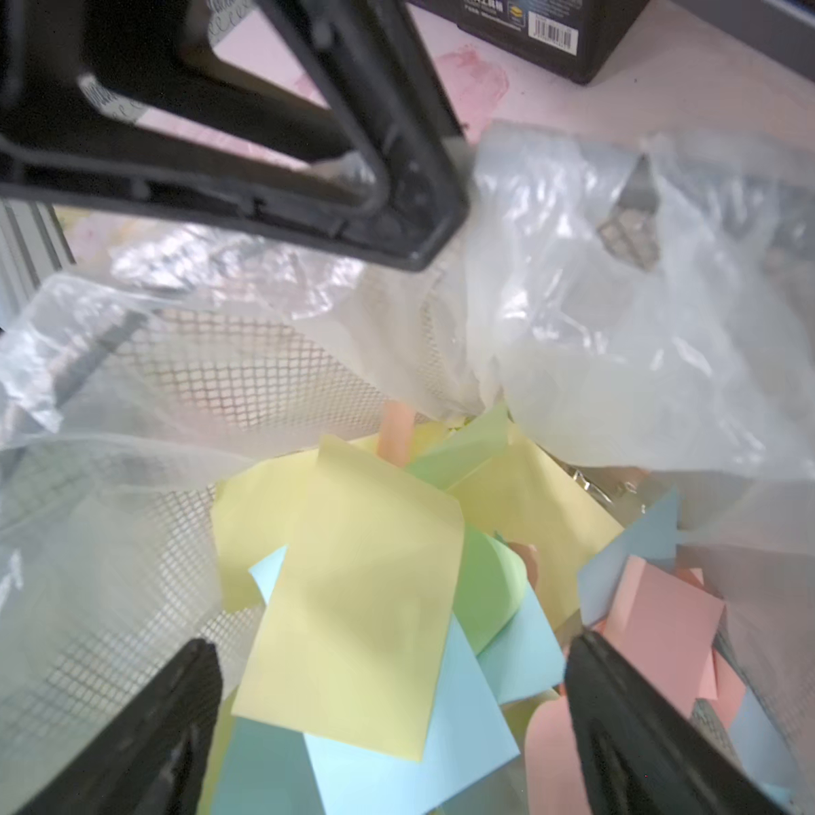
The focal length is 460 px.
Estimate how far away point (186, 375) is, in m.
0.113
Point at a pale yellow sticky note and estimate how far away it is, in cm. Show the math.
Location: (341, 672)
Endpoints: (279, 575), (449, 619)
Span in pixels = √((449 − 279)² + (619 − 575)²) = 176 px
True span ≈ 5.0 cm
Depth = focal length × true span ÷ span in pixels = 460 × 5.0 ÷ 176 = 13.1 cm
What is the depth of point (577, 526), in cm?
17.0
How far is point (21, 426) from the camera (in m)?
0.095
